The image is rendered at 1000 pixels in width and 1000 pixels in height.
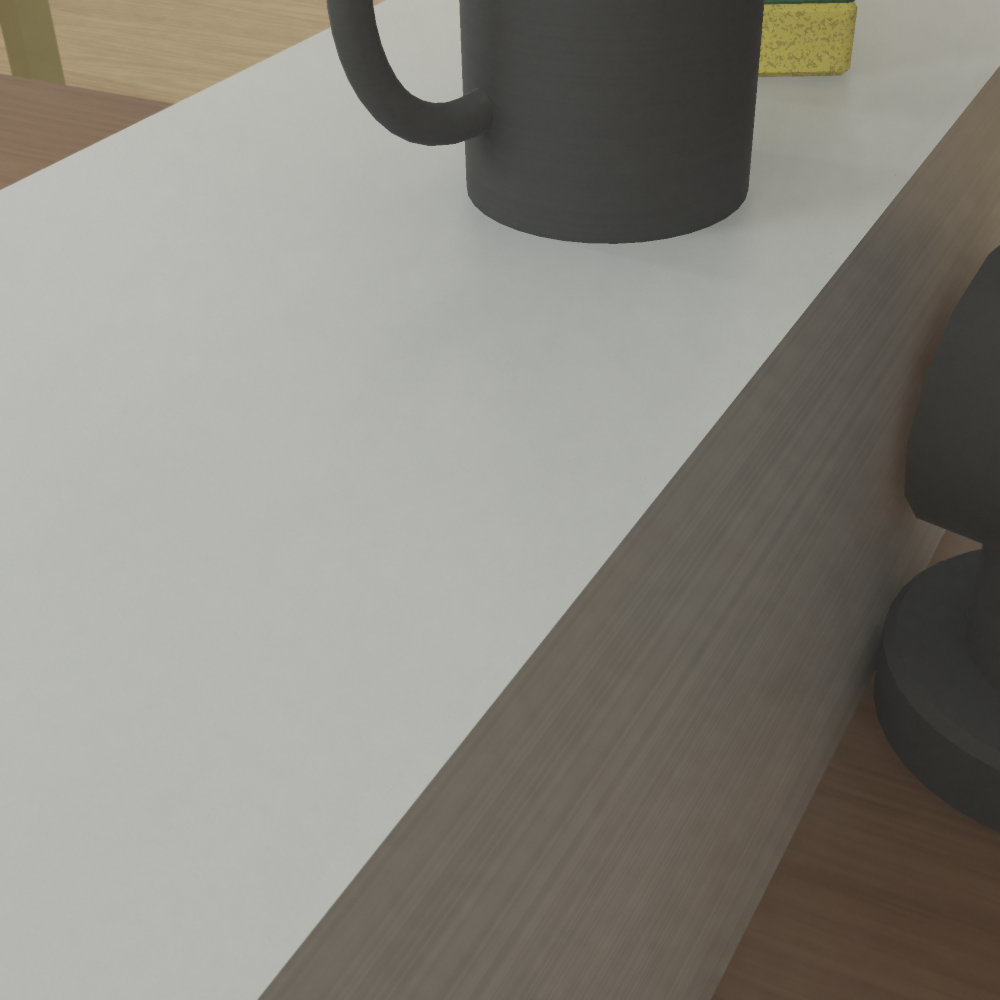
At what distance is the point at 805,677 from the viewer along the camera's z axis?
0.423m

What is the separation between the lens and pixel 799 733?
1.444 feet

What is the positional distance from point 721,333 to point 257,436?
10.1 cm

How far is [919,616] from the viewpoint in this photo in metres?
0.520

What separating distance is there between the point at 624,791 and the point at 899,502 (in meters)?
0.240

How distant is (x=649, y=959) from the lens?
34.4 centimetres

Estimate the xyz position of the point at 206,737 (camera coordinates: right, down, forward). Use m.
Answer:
(-0.043, 0.035, 0.206)

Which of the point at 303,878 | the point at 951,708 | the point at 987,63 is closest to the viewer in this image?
the point at 303,878

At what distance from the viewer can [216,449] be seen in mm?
268

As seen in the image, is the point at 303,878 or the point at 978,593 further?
the point at 978,593

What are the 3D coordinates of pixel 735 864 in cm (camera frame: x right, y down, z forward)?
(6.8, 10.5, 40.7)

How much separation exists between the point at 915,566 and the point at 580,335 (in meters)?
0.312

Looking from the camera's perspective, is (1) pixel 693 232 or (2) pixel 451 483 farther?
(1) pixel 693 232

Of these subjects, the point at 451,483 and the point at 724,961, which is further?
the point at 724,961

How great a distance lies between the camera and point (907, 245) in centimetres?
38.3

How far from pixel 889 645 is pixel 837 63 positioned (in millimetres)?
208

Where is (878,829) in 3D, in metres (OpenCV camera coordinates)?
(0.130, 0.113, 0.483)

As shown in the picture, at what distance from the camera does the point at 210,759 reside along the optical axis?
20.2 centimetres

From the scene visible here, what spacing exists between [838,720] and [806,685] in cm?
8.0

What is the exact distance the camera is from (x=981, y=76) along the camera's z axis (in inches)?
16.68

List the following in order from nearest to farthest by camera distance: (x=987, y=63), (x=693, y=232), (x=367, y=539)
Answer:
(x=367, y=539)
(x=693, y=232)
(x=987, y=63)

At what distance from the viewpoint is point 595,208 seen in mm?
331

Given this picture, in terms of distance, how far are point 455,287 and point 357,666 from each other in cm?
12.7
